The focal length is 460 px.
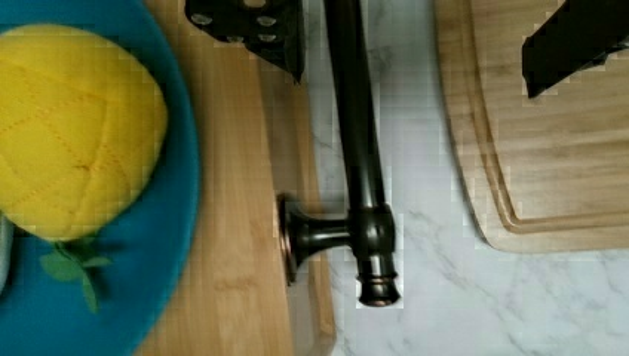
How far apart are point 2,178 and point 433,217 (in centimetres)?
26.6

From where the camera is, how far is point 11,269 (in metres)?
0.245

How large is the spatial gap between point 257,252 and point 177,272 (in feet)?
0.126

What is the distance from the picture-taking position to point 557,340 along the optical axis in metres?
0.326

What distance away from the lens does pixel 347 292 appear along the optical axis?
349mm

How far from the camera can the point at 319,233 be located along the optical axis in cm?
25.7

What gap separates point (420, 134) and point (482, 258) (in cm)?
10.2

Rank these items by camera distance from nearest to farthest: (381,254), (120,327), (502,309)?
(120,327) → (381,254) → (502,309)

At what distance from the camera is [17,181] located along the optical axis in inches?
6.53

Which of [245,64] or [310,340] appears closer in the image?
[245,64]

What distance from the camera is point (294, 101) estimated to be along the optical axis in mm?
333

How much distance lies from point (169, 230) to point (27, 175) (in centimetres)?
6.7

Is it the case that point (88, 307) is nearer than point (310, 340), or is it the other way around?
point (88, 307)

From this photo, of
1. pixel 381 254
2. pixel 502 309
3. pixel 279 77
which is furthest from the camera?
pixel 502 309

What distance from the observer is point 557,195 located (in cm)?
31.0

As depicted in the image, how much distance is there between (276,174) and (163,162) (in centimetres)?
6.1

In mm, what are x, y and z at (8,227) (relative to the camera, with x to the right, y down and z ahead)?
(-156, 27, 228)

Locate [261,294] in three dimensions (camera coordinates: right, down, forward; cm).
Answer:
(-2.9, 6.0, 22.5)

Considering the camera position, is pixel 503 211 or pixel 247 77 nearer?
pixel 247 77

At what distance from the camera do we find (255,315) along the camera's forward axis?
226mm

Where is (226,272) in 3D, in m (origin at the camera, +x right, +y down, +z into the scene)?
(-0.047, 0.049, 0.228)

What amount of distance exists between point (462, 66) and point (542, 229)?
12.4 cm

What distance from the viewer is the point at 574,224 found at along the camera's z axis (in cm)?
30.8
